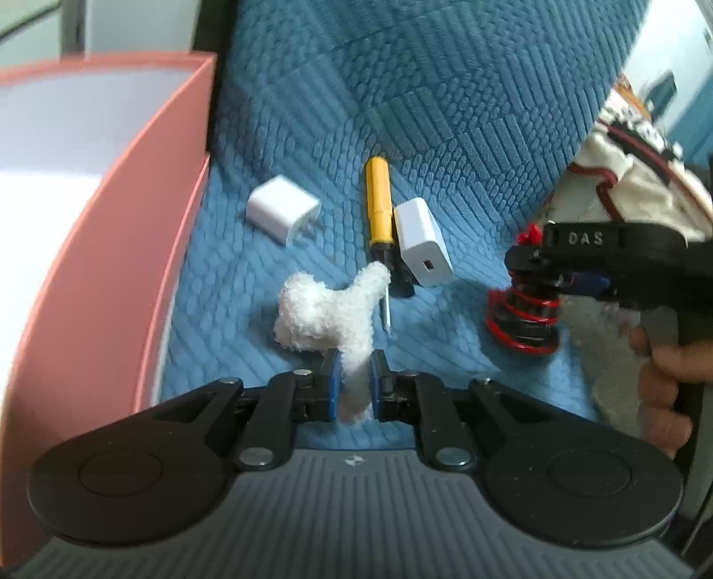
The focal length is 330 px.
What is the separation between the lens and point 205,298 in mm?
202

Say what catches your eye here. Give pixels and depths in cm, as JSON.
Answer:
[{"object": "yellow-handled screwdriver", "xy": [379, 209], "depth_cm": 26.9}, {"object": "white fluffy toy", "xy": [329, 311], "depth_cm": 16.7}, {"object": "pink box", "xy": [133, 222], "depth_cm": 11.3}]

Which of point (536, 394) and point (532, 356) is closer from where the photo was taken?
point (536, 394)

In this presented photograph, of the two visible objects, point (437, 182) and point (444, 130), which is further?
point (437, 182)

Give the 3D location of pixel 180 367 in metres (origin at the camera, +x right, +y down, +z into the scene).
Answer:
(-0.102, 0.049, 0.169)

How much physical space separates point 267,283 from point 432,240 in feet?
0.395

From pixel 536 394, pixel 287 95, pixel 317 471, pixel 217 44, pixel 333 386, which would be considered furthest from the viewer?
pixel 536 394

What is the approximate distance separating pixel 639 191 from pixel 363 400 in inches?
13.46

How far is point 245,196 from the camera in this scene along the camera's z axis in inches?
10.17

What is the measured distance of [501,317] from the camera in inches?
9.79

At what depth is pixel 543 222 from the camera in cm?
35.9

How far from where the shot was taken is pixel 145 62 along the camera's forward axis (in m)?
0.159

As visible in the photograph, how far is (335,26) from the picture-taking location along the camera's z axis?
19.1 centimetres

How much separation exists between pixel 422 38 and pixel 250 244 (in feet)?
0.687

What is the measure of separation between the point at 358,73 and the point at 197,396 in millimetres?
246

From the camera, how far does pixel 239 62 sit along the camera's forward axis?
19.0 cm

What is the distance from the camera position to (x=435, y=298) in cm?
26.9

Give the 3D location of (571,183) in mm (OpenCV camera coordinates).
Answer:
(246, -113, 317)
